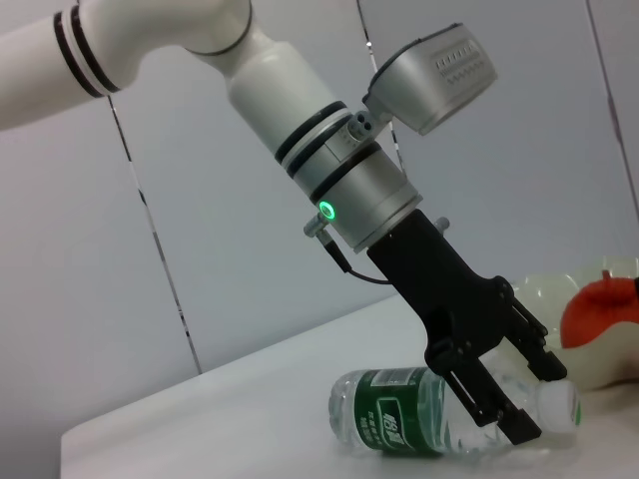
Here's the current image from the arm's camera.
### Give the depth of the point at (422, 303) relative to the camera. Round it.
38 centimetres

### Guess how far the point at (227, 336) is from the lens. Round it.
90 centimetres

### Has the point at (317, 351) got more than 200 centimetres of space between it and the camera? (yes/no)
No

